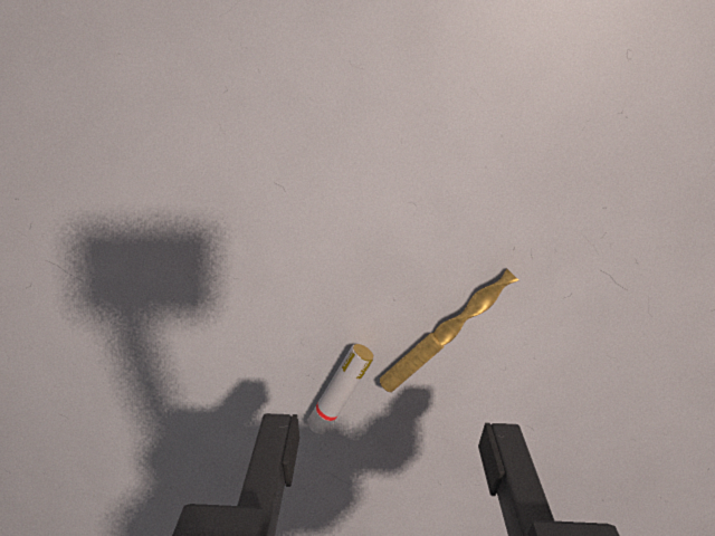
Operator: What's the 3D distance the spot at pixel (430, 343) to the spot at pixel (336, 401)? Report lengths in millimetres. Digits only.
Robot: 46
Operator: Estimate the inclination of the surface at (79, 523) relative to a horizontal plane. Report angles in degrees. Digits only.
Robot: 0
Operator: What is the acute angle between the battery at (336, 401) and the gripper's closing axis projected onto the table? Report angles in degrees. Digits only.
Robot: 64
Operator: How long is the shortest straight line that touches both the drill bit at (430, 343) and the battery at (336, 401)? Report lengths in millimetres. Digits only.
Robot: 8
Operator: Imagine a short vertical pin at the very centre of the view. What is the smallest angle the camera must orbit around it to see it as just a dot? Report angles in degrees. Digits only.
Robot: 21
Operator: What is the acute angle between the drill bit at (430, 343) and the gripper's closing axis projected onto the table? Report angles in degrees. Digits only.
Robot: 50
